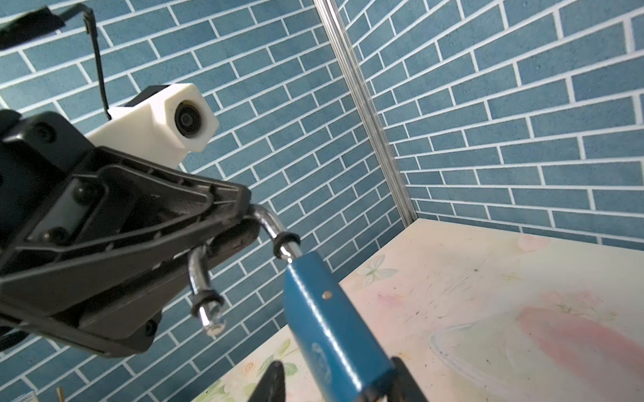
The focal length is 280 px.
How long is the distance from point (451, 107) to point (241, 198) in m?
0.572

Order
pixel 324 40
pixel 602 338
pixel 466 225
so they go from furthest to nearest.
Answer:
pixel 324 40 > pixel 466 225 > pixel 602 338

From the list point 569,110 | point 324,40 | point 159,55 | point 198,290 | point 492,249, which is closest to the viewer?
point 198,290

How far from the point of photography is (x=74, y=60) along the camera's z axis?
52.7 centimetres

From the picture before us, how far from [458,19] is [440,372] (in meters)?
0.513

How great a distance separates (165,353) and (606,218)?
0.841m

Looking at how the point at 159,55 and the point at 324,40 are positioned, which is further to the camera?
the point at 324,40

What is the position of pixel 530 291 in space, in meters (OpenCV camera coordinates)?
(0.320, 0.130, 0.422)

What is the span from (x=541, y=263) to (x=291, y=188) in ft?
1.696

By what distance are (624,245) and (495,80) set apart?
1.012 ft

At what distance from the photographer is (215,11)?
2.028ft

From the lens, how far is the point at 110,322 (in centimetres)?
10.2

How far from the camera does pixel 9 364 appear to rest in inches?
19.93

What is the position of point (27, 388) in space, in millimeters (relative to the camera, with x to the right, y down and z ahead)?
(-532, 316, 517)

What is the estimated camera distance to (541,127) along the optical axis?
17.32 inches

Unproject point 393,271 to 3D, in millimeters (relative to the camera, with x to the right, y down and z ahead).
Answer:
(164, 150, 636)

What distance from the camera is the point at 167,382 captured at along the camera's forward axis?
1.997 feet

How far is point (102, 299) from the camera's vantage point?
9.9cm

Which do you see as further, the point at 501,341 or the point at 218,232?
the point at 501,341

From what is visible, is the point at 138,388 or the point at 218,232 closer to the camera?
the point at 218,232

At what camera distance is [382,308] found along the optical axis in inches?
21.50

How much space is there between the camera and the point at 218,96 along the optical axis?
62.6 centimetres

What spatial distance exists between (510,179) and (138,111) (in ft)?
1.925
